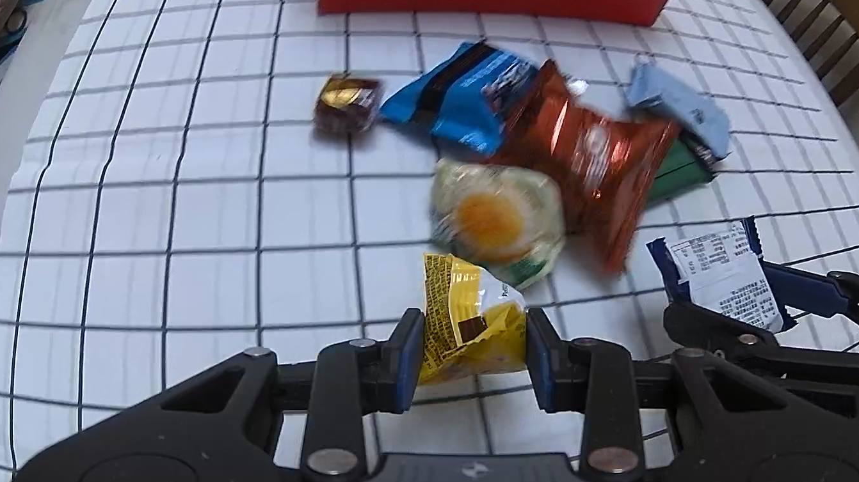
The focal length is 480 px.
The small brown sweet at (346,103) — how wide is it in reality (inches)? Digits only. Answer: 1.2
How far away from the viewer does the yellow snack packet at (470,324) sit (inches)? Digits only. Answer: 5.5
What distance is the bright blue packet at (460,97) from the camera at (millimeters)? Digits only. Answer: 244
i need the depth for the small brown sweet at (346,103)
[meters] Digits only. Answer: 0.230
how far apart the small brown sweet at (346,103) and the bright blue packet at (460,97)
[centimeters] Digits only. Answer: 5.9
